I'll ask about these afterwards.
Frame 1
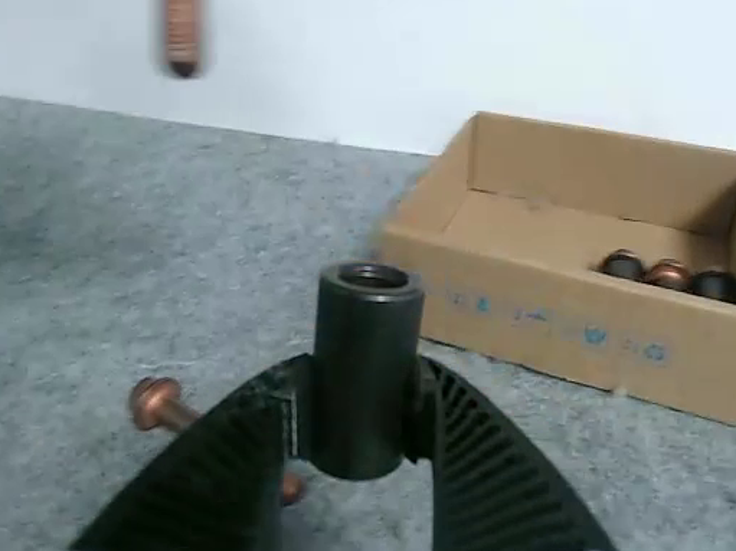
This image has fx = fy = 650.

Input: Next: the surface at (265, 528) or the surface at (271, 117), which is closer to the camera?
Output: Looks like the surface at (265, 528).
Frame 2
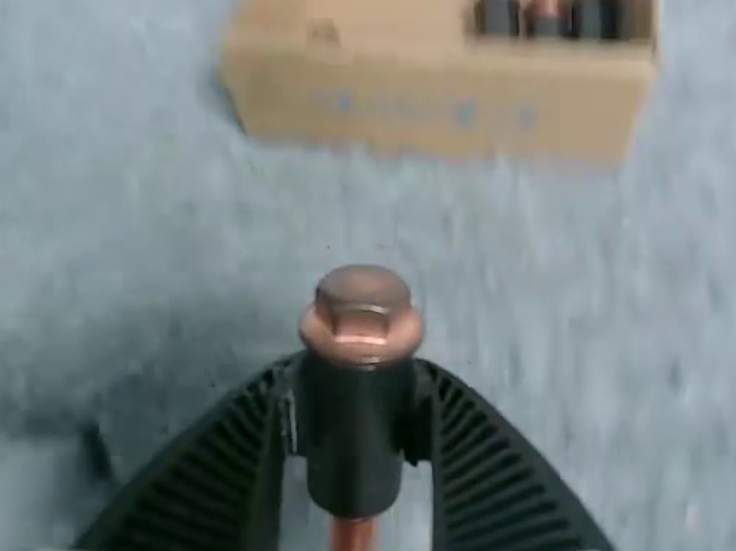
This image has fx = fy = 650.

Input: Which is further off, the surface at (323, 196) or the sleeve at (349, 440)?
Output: Farther: the surface at (323, 196)
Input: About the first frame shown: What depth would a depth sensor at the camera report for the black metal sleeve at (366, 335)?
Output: The camera is 4.3 inches from the black metal sleeve at (366, 335).
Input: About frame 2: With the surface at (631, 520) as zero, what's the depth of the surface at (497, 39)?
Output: By about 3.4 inches.
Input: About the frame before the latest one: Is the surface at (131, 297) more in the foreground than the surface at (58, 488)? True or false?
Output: false
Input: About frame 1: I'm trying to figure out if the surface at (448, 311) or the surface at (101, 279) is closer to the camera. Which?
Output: The surface at (448, 311) is closest.
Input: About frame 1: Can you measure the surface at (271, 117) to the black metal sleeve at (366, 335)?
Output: Best guess: 16.1 inches.
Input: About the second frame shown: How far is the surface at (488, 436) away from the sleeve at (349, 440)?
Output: Roughly 1.0 inches in a straight line.
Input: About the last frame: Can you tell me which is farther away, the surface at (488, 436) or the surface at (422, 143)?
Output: I'd go with the surface at (422, 143).
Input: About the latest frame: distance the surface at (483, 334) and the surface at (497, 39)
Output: Somewhere around 5.2 inches.
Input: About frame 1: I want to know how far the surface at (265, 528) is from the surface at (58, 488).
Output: Around 6.7 inches, point to point.
